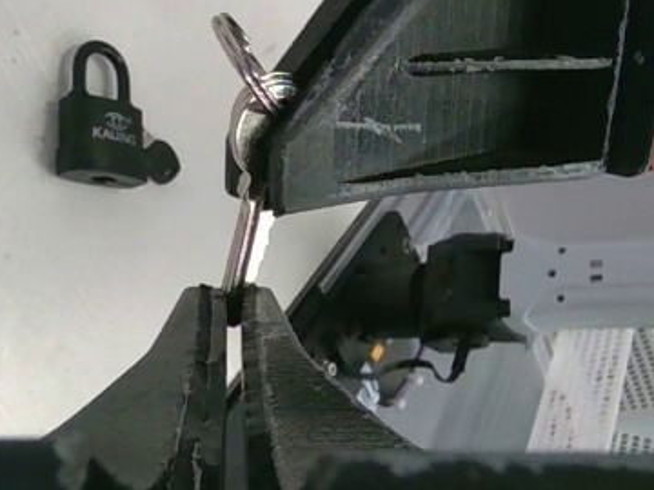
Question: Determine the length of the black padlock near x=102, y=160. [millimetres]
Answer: 91 mm

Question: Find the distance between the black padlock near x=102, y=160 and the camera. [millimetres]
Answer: 462 mm

